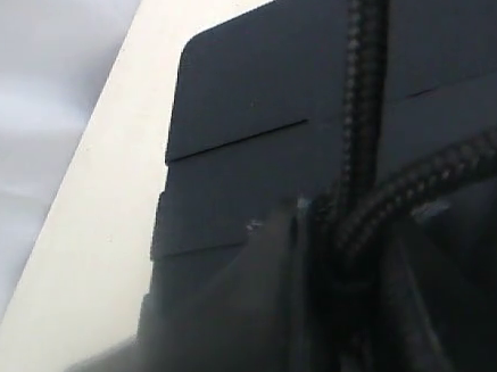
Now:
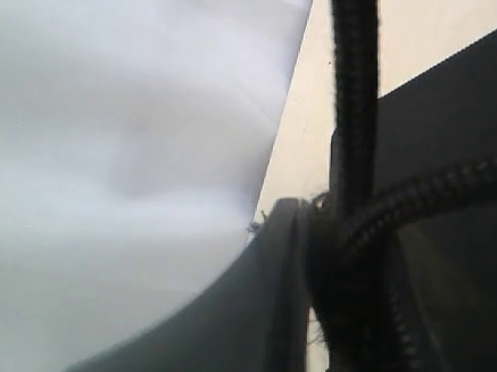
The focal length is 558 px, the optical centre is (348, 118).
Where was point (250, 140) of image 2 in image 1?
[96, 33]
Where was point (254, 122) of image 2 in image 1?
[102, 13]
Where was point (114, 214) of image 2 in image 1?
out of view
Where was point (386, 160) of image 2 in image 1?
[239, 67]
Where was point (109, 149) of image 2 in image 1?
out of view
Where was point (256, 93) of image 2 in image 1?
out of view
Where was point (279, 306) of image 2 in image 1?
on the gripper
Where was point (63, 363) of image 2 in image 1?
out of view
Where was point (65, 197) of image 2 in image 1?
out of view
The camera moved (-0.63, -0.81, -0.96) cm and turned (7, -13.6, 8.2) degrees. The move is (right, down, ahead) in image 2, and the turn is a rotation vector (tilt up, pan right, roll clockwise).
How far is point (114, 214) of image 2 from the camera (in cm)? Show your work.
Match in image 1: out of view, so can't triangulate
Depth by eye ≈ 42.3 cm
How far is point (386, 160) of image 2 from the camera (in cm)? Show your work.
Match in image 1: (239, 67)
Lens distortion: small
Without the rotation = (239, 67) rotated by (-7, 13.6, -8.2) degrees = (371, 142)
Disparity in y = 142 − 160 = -18 px
Pixels from centre = 142 − 118 = 24 px
Depth = (focal length × move down − pixels from centre × move ahead) / disparity = (558 × (-0.81) − 24 × (-0.96)) / (-18) = (-451.98 − (-23.04)) / (-18) = -428.94 / (-18) = 23.8 cm
